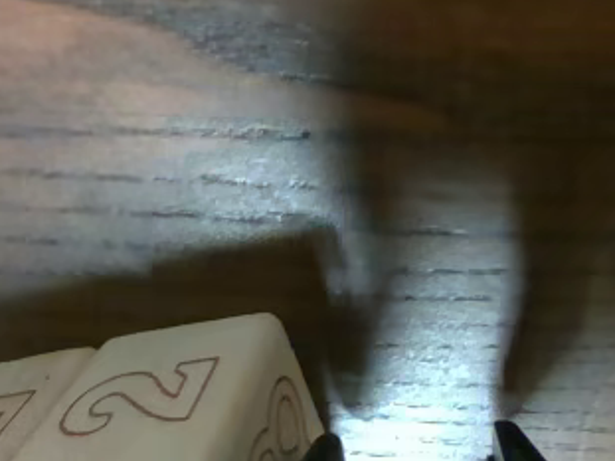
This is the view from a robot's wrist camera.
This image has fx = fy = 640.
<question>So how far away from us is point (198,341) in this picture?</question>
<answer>Approx. 3.8 inches</answer>
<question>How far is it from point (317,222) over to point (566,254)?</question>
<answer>Approx. 1.3 inches</answer>
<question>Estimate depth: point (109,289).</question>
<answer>Approx. 4.0 inches</answer>
